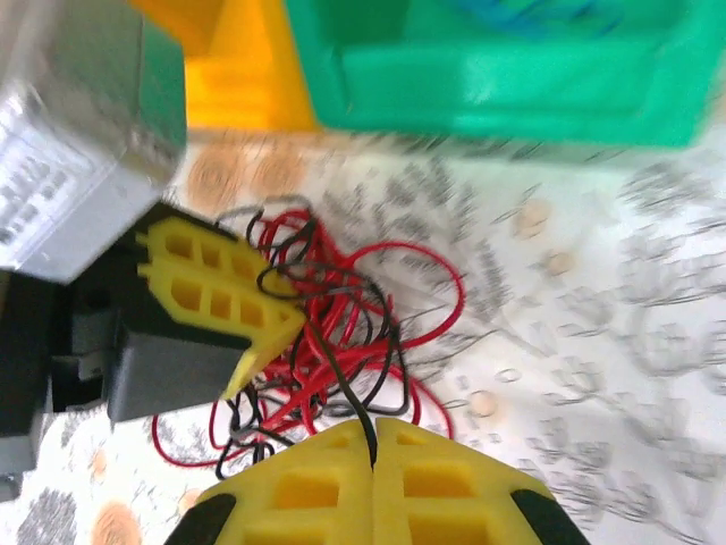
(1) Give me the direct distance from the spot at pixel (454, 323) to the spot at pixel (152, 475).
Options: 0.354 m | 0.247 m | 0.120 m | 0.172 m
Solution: 0.172 m
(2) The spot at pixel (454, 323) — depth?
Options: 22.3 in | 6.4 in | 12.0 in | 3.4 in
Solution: 6.4 in
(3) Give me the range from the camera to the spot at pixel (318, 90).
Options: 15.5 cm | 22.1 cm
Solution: 15.5 cm
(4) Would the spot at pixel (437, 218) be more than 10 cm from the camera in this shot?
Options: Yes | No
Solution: Yes
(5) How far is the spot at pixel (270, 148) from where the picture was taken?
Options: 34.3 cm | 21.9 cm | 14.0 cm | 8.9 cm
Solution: 21.9 cm
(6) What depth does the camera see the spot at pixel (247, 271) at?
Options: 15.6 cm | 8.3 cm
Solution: 15.6 cm
